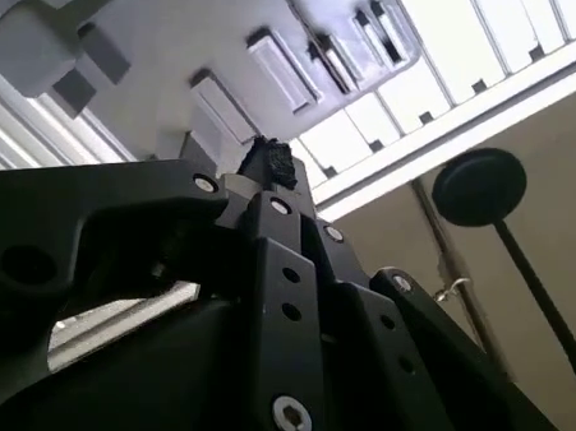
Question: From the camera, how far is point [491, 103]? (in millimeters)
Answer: Its depth is about 352 millimeters.

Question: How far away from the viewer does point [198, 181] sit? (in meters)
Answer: Maybe 0.110 meters.

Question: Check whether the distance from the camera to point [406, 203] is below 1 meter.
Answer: nope

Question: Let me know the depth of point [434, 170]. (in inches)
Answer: 50.8 inches.

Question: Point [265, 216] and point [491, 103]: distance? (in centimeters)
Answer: About 29.3 centimeters.

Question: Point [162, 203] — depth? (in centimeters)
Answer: Estimated at 9.5 centimeters.

